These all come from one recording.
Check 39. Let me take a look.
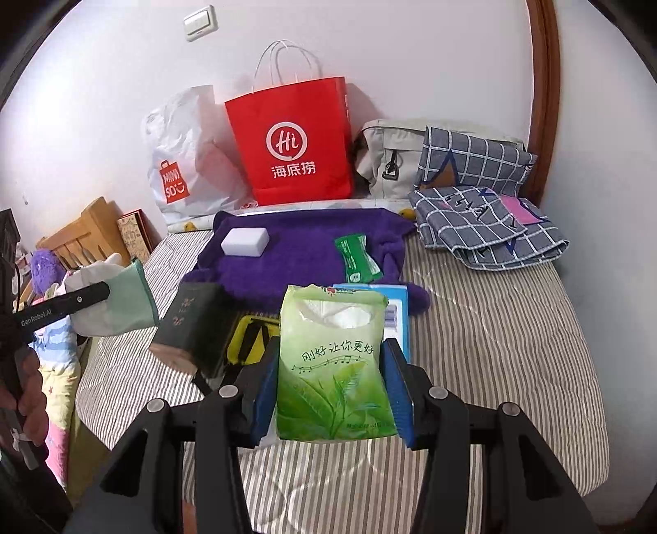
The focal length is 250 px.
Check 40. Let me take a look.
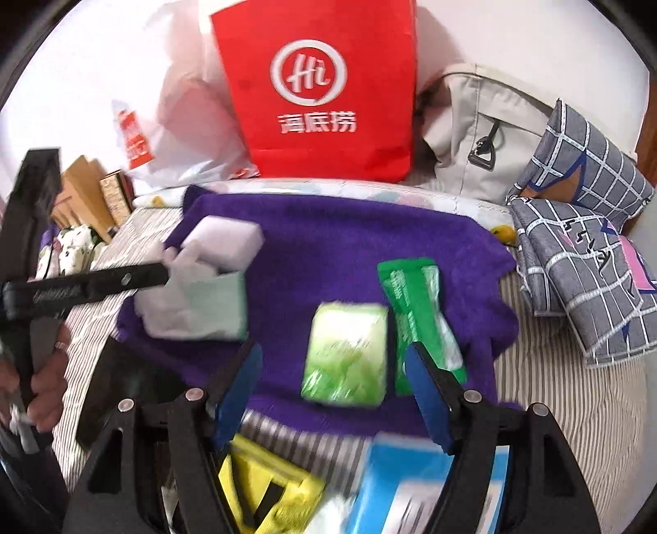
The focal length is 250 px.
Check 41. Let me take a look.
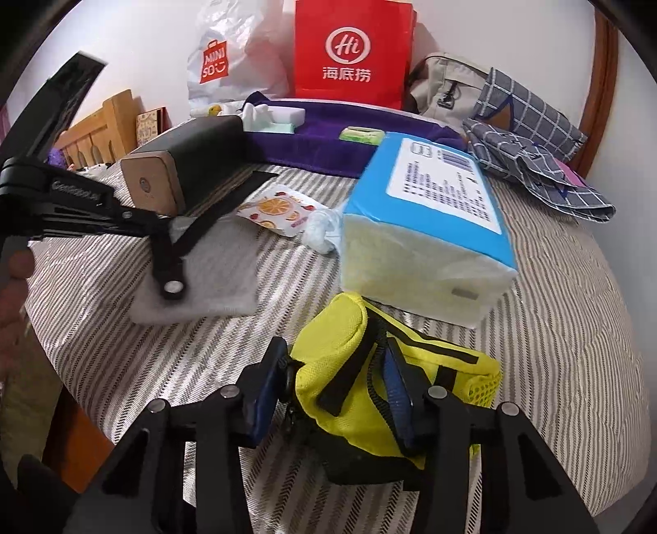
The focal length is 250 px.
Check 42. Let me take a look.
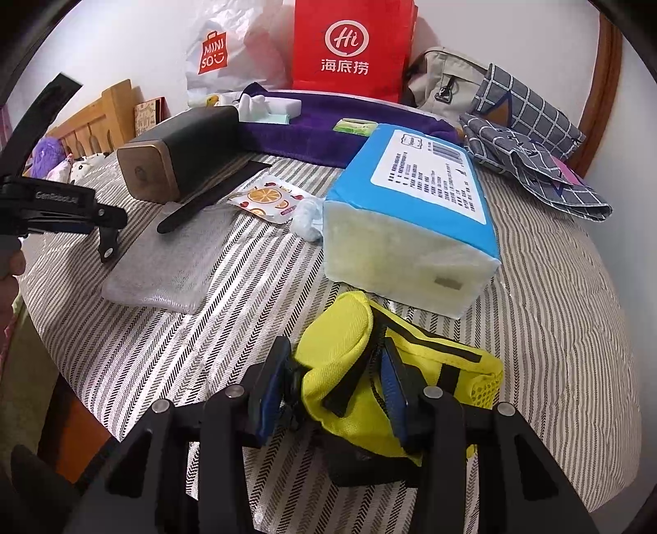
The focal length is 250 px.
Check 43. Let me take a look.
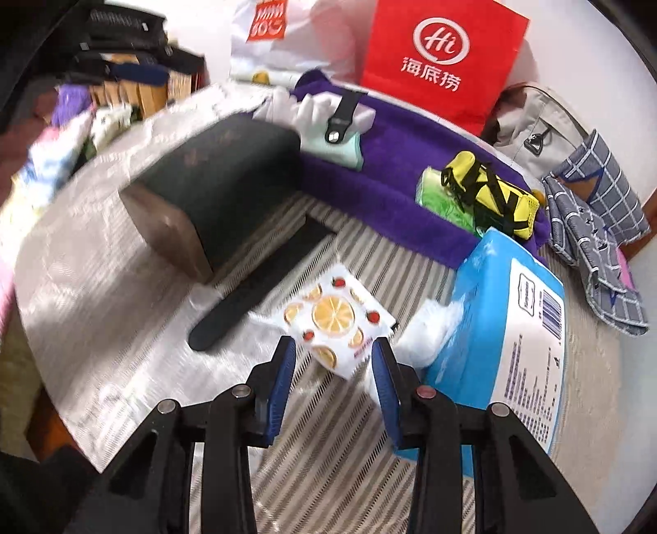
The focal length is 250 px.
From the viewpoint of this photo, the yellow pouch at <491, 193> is 0.19 m away.
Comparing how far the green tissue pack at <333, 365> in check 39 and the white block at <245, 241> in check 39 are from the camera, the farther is the white block.
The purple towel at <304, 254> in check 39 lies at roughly 0.43 m from the camera.
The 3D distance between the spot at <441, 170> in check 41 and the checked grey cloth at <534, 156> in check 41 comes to 0.33 m.
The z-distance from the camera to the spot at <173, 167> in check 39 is 0.44 m.
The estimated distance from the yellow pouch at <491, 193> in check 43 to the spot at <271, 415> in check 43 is 0.24 m.
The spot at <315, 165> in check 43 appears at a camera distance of 0.19 m.
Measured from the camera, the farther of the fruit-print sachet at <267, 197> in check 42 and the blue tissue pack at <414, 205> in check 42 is the fruit-print sachet.
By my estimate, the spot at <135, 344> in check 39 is 0.34 m from the camera.
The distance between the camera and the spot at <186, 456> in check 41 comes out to 0.08 m.
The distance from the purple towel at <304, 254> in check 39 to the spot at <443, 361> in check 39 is 0.28 m.
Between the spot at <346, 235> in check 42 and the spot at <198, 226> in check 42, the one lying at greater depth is the spot at <198, 226> in check 42.
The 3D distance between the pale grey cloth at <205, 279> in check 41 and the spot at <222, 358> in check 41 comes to 0.06 m.
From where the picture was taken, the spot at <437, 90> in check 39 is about 0.41 m away.
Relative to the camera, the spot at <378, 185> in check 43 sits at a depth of 0.18 m.
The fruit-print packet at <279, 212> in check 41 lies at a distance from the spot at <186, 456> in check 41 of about 0.18 m.
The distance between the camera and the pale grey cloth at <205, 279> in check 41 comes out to 0.15 m.
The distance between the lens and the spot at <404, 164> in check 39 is 0.45 m.
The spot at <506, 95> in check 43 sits 0.28 m from the camera.
